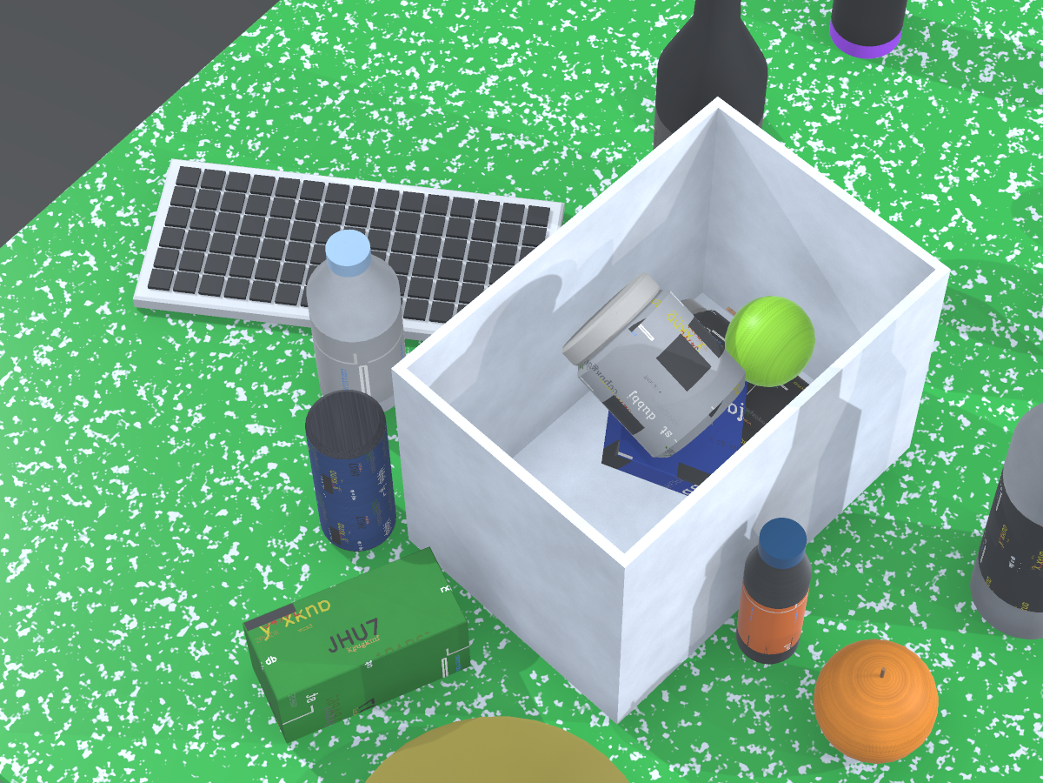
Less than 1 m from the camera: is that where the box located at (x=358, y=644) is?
nope

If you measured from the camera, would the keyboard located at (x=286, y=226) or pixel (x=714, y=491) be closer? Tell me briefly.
Pixel (x=714, y=491), I think.

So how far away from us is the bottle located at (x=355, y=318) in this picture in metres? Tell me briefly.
Roughly 1.71 m.

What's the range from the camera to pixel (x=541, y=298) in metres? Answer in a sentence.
It's about 1.66 m away.

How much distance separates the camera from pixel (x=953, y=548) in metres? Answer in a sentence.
The depth is 1.75 m.

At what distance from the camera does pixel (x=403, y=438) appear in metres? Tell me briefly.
Close to 1.64 m.

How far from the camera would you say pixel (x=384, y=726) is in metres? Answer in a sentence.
Its depth is about 1.69 m.

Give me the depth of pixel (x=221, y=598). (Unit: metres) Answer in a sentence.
It's 1.74 m away.

